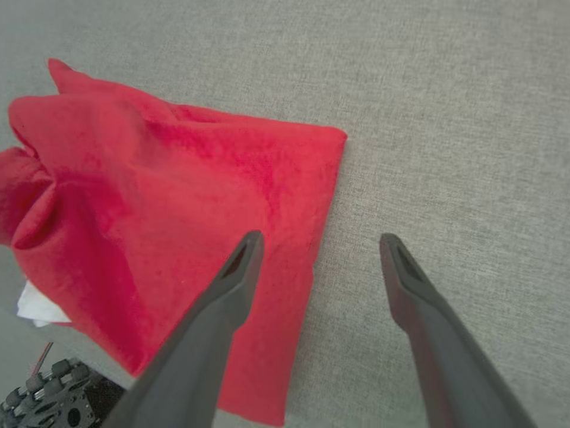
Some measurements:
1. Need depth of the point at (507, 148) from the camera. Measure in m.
~0.139 m
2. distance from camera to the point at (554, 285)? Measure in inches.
~4.8 in
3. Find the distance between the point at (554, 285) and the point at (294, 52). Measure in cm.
~19.8 cm
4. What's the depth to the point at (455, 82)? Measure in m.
~0.155 m
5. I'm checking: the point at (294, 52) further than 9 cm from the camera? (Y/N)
Y
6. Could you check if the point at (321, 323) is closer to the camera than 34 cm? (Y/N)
Y
